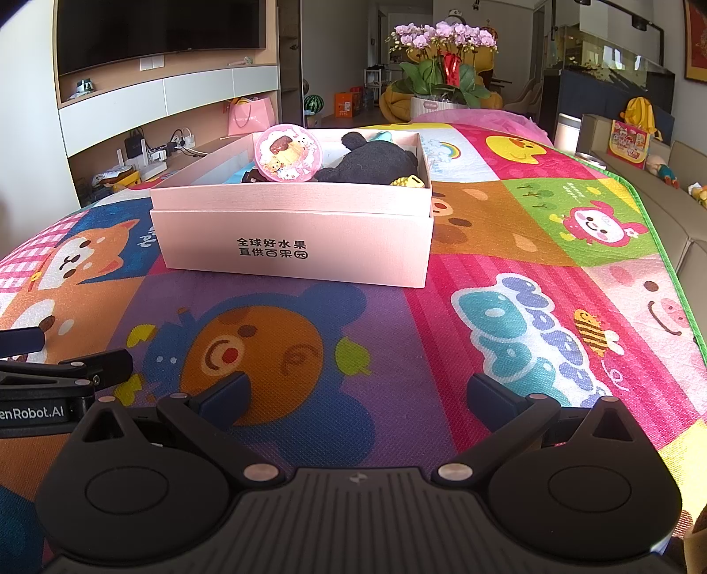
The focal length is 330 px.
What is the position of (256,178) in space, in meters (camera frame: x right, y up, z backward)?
(-0.078, 0.091, -0.231)

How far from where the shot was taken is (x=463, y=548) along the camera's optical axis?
37 mm

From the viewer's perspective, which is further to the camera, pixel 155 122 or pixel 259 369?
pixel 155 122

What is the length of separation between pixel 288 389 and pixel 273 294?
0.246 ft

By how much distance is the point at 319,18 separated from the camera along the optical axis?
267.1 cm

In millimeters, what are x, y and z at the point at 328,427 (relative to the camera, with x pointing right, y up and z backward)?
(-13, -57, -136)

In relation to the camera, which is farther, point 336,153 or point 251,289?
point 336,153

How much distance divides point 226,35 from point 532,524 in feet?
7.458

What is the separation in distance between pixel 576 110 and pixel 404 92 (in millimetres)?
1301

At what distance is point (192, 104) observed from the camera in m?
1.297

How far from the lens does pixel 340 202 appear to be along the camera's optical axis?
180 mm

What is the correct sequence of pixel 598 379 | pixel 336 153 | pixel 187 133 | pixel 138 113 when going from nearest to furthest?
pixel 598 379 → pixel 336 153 → pixel 138 113 → pixel 187 133

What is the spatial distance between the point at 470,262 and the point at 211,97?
1798 millimetres

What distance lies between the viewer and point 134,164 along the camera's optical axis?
1.287m

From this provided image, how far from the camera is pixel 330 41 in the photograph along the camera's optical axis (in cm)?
311.9

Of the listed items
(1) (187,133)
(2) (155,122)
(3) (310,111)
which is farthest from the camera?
(3) (310,111)

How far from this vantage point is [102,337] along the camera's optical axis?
171 millimetres

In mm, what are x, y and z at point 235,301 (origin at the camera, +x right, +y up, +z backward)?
(-79, -2, -202)

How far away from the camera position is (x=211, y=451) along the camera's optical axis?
60mm

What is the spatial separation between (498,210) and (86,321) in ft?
1.369

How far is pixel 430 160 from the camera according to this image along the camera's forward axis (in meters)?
0.447

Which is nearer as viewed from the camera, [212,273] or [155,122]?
[212,273]

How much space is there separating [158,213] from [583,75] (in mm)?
2337
